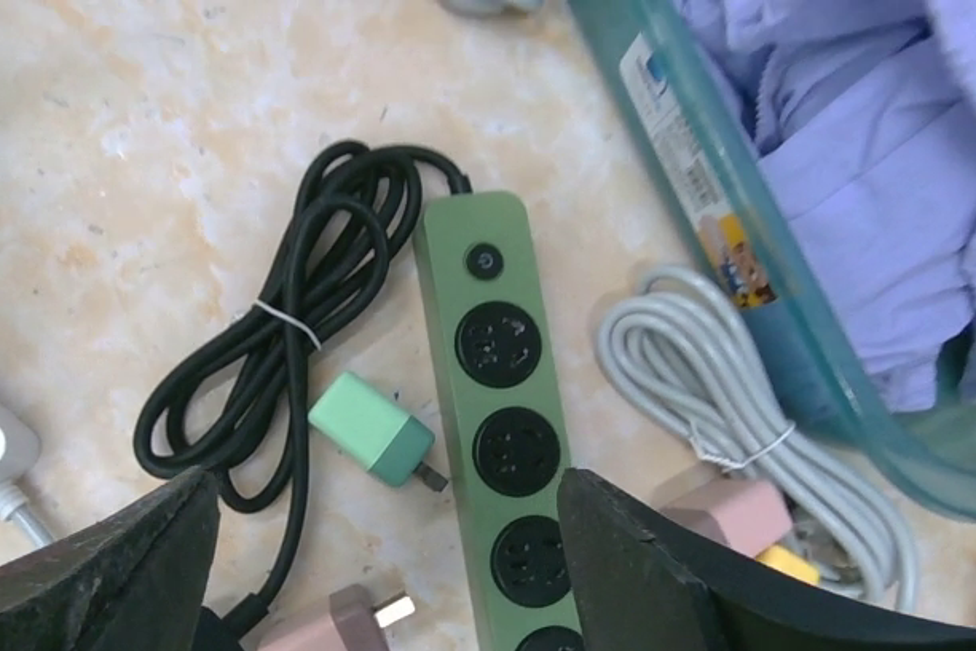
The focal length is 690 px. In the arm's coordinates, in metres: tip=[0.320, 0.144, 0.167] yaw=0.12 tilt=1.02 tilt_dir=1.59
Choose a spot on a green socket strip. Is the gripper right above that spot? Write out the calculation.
Green socket strip: pixel (509, 497)
Spot straight below the gripper: (343, 485)
Gap right in the image ≈ 0.066 m
Gap up in the image ≈ -0.004 m
Image right, in the arm's axes = (cos(yaw), sin(yaw)) = (cos(0.12), sin(0.12)) = (0.993, 0.120)
Image up, in the arm's axes = (-sin(yaw), cos(yaw)) = (-0.120, 0.993)
Move = gap right * image right + gap up * image up = 0.066 * (0.993, 0.120) + (-0.004) * (-0.120, 0.993) = (0.066, 0.004) m
New position = tip + move = (0.320, 0.144) + (0.066, 0.004) = (0.386, 0.148) m
Length of the move = sqrt(0.066^2 + 0.004^2) = 0.066 m
Lined up (within 0.02 m)? 0.066 >= 0.02, so no
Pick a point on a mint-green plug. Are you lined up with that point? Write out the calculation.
Mint-green plug: pixel (369, 428)
Spot straight below the gripper: (343, 485)
Gap right in the image ≈ 0.007 m
Gap up in the image ≈ 0.022 m
Image right, in the arm's axes = (cos(yaw), sin(yaw)) = (cos(0.12), sin(0.12)) = (0.993, 0.120)
Image up, in the arm's axes = (-sin(yaw), cos(yaw)) = (-0.120, 0.993)
Move = gap right * image right + gap up * image up = 0.007 * (0.993, 0.120) + 0.022 * (-0.120, 0.993) = (0.004, 0.023) m
New position = tip + move = (0.320, 0.144) + (0.004, 0.023) = (0.324, 0.167) m
Length of the move = sqrt(0.004^2 + 0.023^2) = 0.023 m
Lined up (within 0.02 m)? 0.023 >= 0.02, so no
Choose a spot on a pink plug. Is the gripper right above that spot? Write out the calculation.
Pink plug: pixel (326, 648)
Spot straight below the gripper: (343, 485)
Gap right in the image ≈ -0.008 m
Gap up in the image ≈ -0.059 m
Image right, in the arm's axes = (cos(yaw), sin(yaw)) = (cos(0.12), sin(0.12)) = (0.993, 0.120)
Image up, in the arm's axes = (-sin(yaw), cos(yaw)) = (-0.120, 0.993)
Move = gap right * image right + gap up * image up = -0.008 * (0.993, 0.120) + (-0.059) * (-0.120, 0.993) = (-0.001, -0.060) m
New position = tip + move = (0.320, 0.144) + (-0.001, -0.060) = (0.319, 0.084) m
Length of the move = sqrt((-0.001)^2 + (-0.060)^2) = 0.060 m
Lined up (within 0.02 m)? 0.060 >= 0.02, so no
